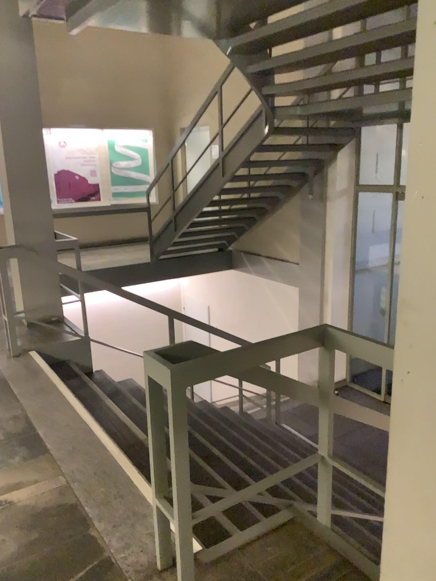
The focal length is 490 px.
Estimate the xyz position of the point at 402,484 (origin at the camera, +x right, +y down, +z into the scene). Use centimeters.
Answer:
(46, 48, 123)

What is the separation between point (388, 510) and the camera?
4.18 feet

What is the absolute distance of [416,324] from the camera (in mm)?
1093

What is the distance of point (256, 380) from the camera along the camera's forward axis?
179cm

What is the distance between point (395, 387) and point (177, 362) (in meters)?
0.79

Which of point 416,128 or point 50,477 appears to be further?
point 50,477

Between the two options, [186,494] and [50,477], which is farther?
[50,477]

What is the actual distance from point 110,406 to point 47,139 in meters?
2.65

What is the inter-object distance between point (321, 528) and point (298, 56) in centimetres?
349

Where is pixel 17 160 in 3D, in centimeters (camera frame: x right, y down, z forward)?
(-184, -120, 451)

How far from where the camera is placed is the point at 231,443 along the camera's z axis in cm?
392

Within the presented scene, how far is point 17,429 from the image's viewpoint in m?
2.96

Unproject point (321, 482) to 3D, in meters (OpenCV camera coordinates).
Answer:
(0.41, 0.76, 1.96)

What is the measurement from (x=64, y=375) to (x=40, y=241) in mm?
1490

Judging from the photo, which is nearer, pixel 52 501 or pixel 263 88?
pixel 52 501

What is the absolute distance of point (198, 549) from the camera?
76.6 inches

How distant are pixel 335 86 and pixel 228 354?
10.5 feet

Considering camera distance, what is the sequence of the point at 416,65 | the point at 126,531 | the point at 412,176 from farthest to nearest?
1. the point at 126,531
2. the point at 412,176
3. the point at 416,65

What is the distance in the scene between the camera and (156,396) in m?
1.75

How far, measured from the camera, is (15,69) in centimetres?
446

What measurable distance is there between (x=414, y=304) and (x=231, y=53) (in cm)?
407

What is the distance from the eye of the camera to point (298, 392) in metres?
2.07

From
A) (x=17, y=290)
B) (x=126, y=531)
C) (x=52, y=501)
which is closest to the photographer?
(x=126, y=531)
